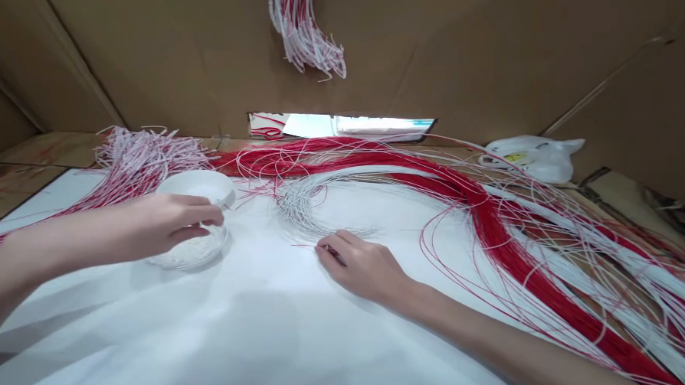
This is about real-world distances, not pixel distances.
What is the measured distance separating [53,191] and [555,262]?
80.4cm

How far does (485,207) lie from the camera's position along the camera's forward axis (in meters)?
0.466

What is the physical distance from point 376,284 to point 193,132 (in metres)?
0.565

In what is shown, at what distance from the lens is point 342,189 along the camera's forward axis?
46.2 centimetres

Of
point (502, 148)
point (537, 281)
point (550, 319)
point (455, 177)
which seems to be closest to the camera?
point (550, 319)

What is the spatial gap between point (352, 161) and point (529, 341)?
412mm

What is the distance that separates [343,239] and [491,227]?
25.3 centimetres

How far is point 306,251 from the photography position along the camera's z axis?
0.333 meters

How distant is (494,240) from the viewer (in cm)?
42.0

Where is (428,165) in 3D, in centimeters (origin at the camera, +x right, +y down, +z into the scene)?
(16.0, -6.8, 54.9)

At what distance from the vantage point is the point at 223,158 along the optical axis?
1.516ft

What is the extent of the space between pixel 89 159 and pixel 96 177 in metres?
0.075

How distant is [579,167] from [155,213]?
754mm

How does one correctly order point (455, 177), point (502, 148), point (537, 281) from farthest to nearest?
point (502, 148) → point (455, 177) → point (537, 281)

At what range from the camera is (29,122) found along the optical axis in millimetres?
403

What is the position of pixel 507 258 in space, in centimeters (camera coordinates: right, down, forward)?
(22.0, 12.5, 40.0)

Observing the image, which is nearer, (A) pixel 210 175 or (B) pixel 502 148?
(A) pixel 210 175

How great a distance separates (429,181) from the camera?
0.523 metres

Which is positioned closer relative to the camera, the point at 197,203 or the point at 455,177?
the point at 197,203

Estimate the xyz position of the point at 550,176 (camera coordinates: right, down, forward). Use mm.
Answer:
(371, -34, 577)

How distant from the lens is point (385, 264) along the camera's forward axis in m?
0.289

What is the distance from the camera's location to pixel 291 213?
38.4 cm
